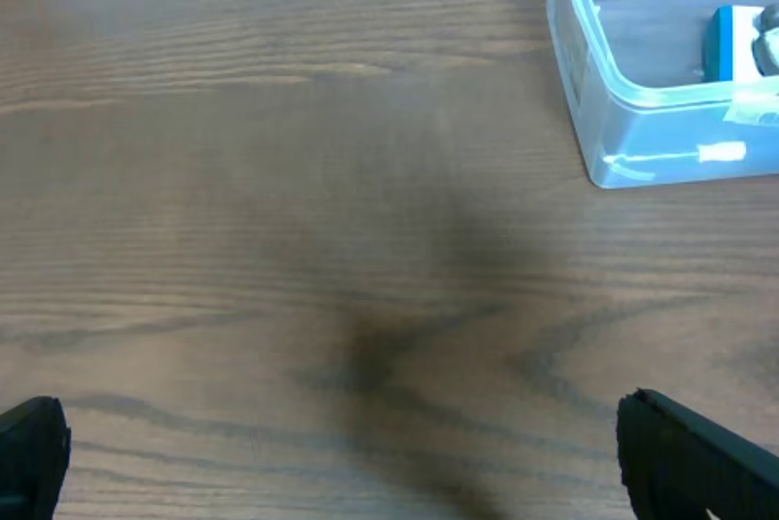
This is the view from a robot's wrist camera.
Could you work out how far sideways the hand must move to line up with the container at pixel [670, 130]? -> Around 0.15 metres right.
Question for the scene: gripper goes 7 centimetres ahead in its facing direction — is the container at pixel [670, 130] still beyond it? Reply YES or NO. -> YES
